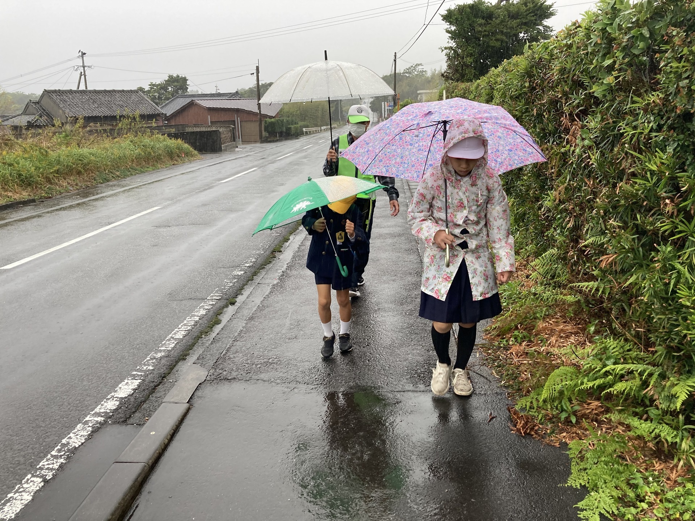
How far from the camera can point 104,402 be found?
3.89 metres

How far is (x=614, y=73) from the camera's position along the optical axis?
10.5ft

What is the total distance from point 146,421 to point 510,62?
5.96m

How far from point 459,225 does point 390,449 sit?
4.66ft

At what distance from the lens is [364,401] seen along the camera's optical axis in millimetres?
3691

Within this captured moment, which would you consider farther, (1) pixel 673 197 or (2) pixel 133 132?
(2) pixel 133 132

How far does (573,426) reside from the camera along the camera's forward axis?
127 inches

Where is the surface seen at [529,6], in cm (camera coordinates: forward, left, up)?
(2220, -755, 1054)

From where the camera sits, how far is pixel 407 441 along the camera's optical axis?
10.5ft

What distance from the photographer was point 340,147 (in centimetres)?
507

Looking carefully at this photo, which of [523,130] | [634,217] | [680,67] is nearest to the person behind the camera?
[680,67]

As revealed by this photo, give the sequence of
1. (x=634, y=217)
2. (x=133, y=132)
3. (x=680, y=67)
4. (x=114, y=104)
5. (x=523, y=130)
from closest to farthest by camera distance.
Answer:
1. (x=680, y=67)
2. (x=634, y=217)
3. (x=523, y=130)
4. (x=133, y=132)
5. (x=114, y=104)

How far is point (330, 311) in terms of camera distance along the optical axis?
4621 mm

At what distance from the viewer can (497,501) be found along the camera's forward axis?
267 centimetres

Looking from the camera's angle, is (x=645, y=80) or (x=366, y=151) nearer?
(x=645, y=80)

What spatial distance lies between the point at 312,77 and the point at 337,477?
4130 mm

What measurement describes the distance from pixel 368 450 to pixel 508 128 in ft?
7.53

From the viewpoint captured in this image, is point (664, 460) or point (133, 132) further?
point (133, 132)

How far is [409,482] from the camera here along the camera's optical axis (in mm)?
2854

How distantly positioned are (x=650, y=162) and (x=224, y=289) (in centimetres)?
478

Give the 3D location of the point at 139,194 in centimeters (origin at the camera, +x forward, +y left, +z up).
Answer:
(1471, 573, 183)

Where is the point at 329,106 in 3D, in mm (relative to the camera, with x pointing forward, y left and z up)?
(5902, 202, 1700)

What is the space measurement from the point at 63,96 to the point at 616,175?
4726cm
